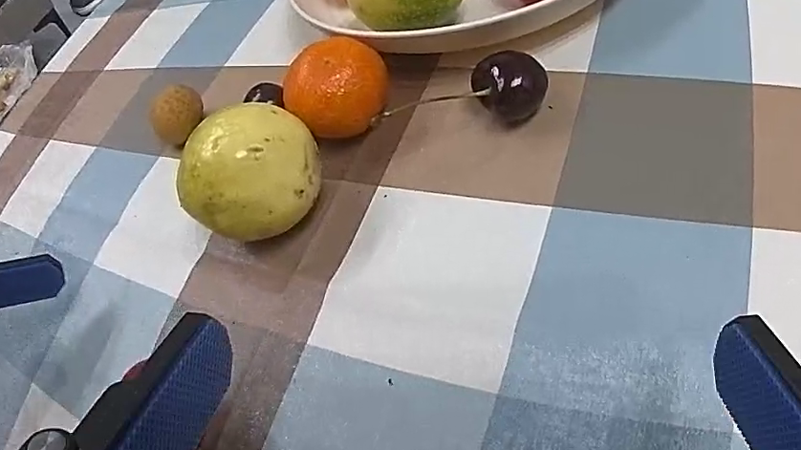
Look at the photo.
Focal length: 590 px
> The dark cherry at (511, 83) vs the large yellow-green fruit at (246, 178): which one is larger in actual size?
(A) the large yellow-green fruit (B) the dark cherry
(A)
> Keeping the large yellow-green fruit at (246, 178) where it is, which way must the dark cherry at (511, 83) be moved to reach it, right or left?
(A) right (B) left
(B)
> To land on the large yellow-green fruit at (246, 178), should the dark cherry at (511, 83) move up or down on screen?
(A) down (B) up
(A)
